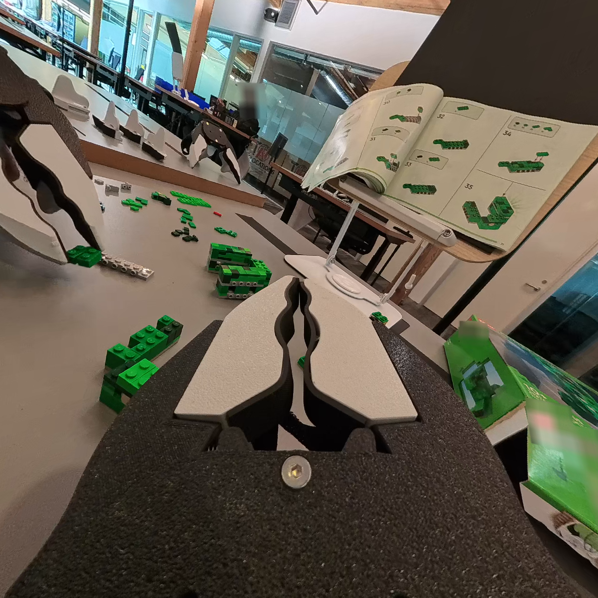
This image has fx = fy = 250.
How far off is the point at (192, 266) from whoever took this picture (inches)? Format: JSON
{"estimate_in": 12}
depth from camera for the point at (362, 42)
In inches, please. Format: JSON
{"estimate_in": 145}
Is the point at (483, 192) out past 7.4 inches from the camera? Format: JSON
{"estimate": true}
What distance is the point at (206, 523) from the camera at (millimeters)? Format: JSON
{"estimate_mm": 43}
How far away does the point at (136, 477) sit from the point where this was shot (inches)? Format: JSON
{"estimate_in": 2}
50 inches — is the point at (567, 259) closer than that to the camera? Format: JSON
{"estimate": false}
